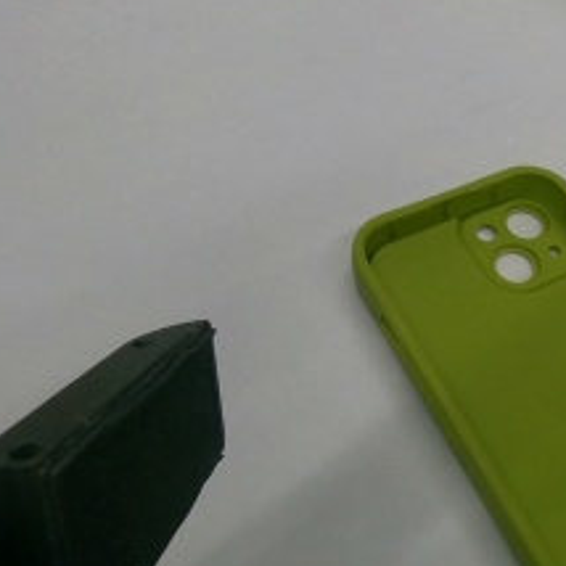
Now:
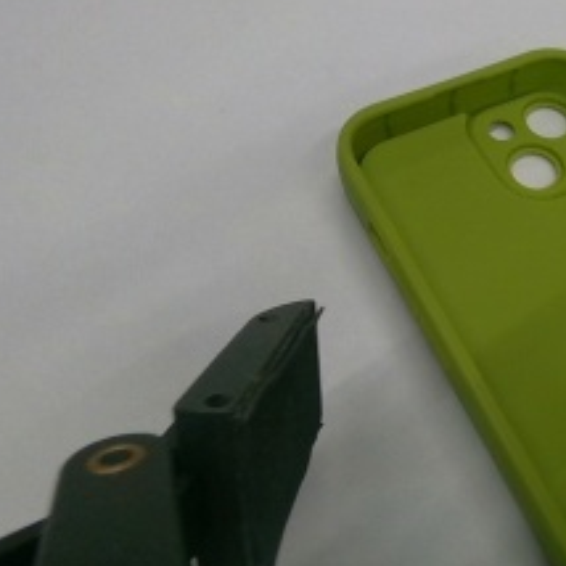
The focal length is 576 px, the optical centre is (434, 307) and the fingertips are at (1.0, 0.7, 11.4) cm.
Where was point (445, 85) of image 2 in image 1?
[440, 198]
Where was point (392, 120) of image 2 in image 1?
[396, 227]
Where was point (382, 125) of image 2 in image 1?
[387, 231]
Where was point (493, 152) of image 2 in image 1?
[480, 251]
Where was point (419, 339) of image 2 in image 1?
[423, 412]
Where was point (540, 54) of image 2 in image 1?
[518, 170]
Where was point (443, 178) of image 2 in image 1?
[439, 274]
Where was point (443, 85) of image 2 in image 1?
[438, 198]
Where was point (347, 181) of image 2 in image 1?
[360, 279]
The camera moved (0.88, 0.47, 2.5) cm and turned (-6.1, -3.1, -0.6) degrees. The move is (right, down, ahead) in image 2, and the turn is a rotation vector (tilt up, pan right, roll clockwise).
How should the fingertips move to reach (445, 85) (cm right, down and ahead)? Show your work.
Same point in image 1: (440, 198)
Lens distortion: small
Corrected for the turn = (440, 198) rotated by (6.1, 3.1, 0.6) degrees = (473, 133)
Parallax in y = 133 − 85 = 48 px
Pixels from centre = 133 − 307 = -174 px
Depth = (focal length × move down − pixels from centre × move ahead) / parallax = (576 × 0.47 − (-174) × 2.5) / 48 = (270.72 − (-435)) / 48 = 705.72 / 48 = 14.7 cm
Right of the camera = (x − centre x) × depth / focal length = (445 − 434) × 14.7 / 576 = 0.3 cm
Down from the camera = (y − centre y) × depth / focal length = (85 − 307) × 14.7 / 576 = -5.7 cm
Offset = (right, down, depth) − fingertips = (0.3, -5.7, 14.7) − (1.0, 0.7, 11.4) = (-0.7, -6.4, 3.3) cm
Between the fingers? no
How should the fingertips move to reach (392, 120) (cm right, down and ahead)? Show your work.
Same point in image 1: (396, 227)
Lens distortion: small
Corrected for the turn = (396, 227) rotated by (6.1, 3.1, 0.6) degrees = (428, 163)
Parallax in y = 163 − 120 = 43 px
Pixels from centre = 163 − 307 = -144 px
Depth = (focal length × move down − pixels from centre × move ahead) / parallax = (576 × 0.47 − (-144) × 2.5) / 43 = (270.72 − (-360)) / 43 = 630.72 / 43 = 14.7 cm
Right of the camera = (x − centre x) × depth / focal length = (392 − 434) × 14.7 / 576 = -1.1 cm
Down from the camera = (y − centre y) × depth / focal length = (120 − 307) × 14.7 / 576 = -4.8 cm
Offset = (right, down, depth) − fingertips = (-1.1, -4.8, 14.7) − (1.0, 0.7, 11.4) = (-2.1, -5.5, 3.3) cm
Between the fingers? no
